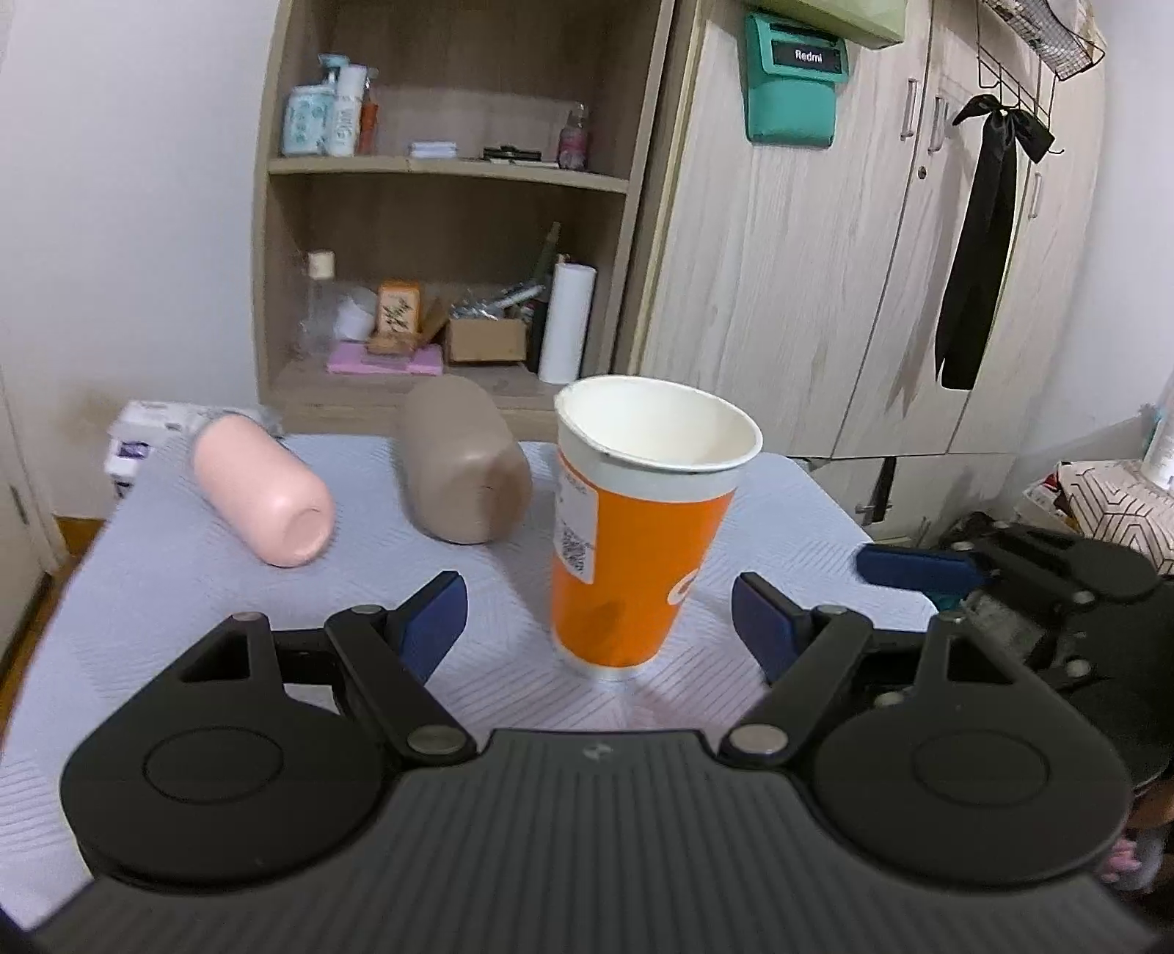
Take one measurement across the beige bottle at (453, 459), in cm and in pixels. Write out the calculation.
Actual size ≈ 7.3 cm
Edge pixels: (404, 467), (521, 450)
Size in the image = √((521 - 404)² + (467 - 450)²) = 118 px
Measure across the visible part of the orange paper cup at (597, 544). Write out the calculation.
Actual size ≈ 13.6 cm
Edge pixels: (553, 633), (678, 384)
Size in the image = √((678 - 553)² + (633 - 384)²) = 279 px
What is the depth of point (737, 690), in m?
0.265
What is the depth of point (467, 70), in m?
0.728
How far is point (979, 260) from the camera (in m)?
0.633
